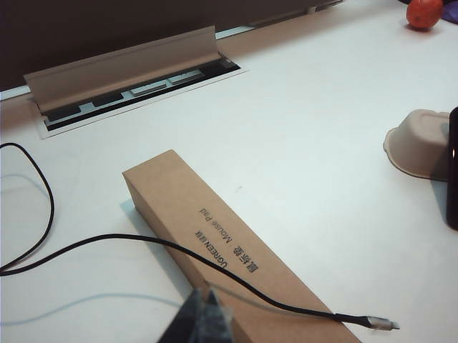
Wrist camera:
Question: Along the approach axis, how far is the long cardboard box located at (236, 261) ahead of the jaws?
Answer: 6.0 in

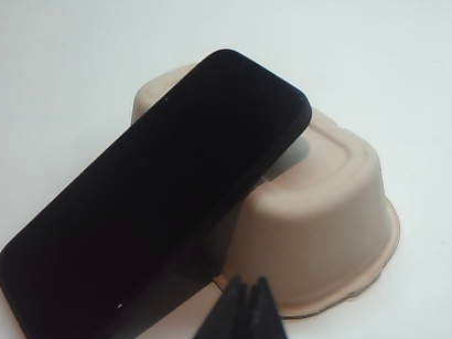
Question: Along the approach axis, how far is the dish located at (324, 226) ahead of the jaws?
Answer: 4.2 in

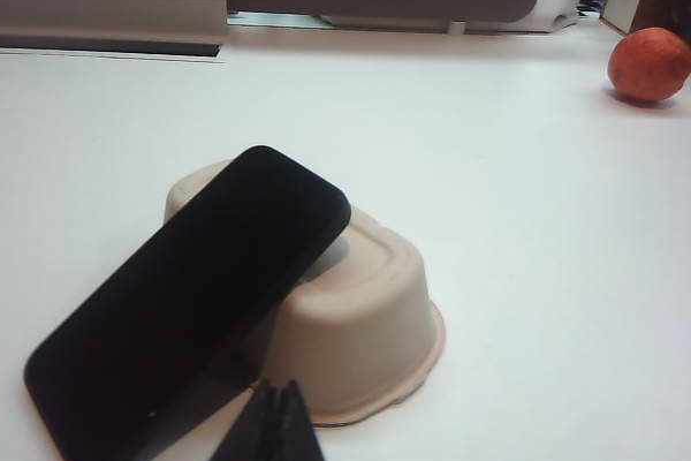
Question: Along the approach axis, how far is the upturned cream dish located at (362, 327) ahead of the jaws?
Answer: 4.2 in

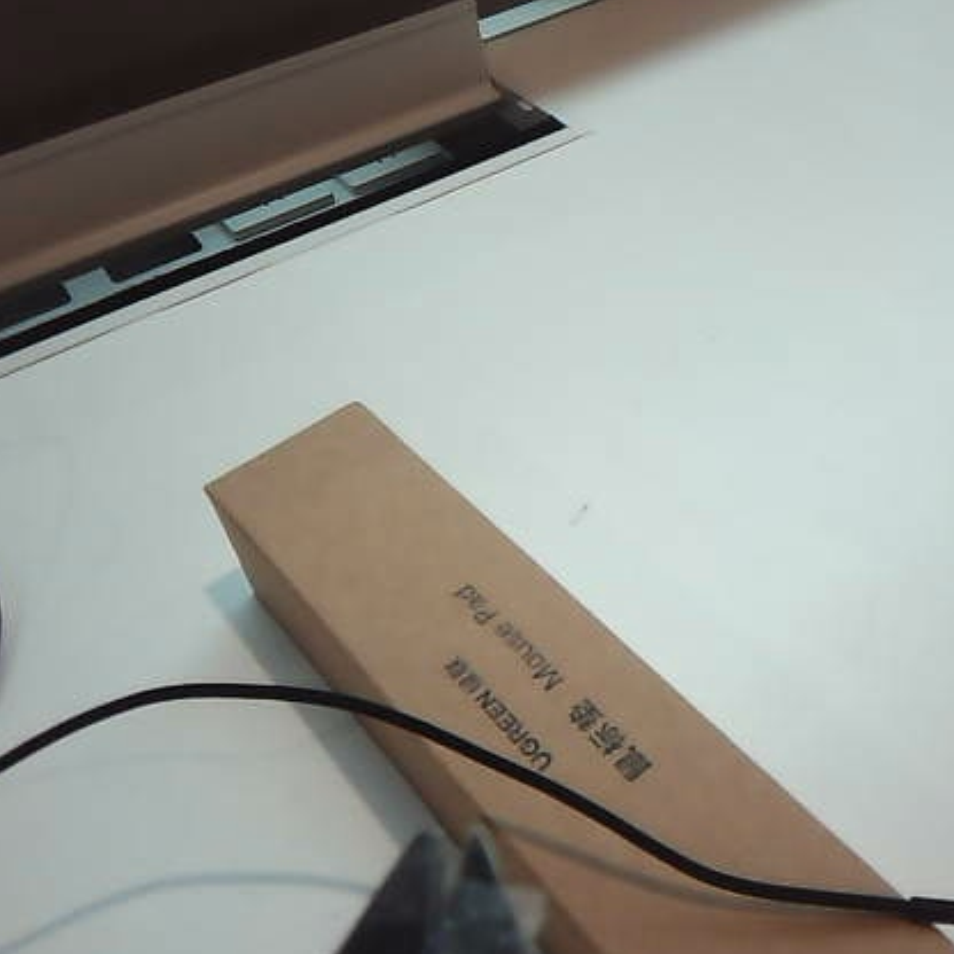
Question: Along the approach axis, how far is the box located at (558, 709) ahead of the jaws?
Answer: 6.4 in

